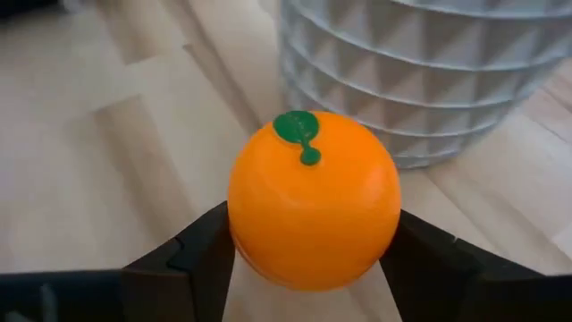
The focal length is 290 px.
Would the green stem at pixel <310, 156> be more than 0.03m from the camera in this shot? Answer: yes
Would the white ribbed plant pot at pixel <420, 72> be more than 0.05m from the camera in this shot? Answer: yes
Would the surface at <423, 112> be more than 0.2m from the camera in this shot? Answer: no
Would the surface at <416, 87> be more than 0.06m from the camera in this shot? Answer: yes
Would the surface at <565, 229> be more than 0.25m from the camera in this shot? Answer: no
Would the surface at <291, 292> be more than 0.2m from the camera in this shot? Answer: no
